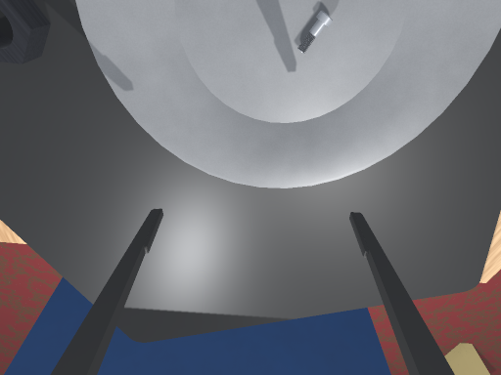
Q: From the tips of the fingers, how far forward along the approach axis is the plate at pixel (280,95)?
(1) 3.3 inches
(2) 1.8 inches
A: 1
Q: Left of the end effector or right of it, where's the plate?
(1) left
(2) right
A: 2
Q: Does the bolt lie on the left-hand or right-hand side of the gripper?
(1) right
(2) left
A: 1
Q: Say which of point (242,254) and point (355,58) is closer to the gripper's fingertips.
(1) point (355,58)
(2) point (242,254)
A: 1
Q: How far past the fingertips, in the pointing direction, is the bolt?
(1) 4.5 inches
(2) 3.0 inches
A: 2
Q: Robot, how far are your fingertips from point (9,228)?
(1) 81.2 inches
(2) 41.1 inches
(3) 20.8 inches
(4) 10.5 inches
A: 4
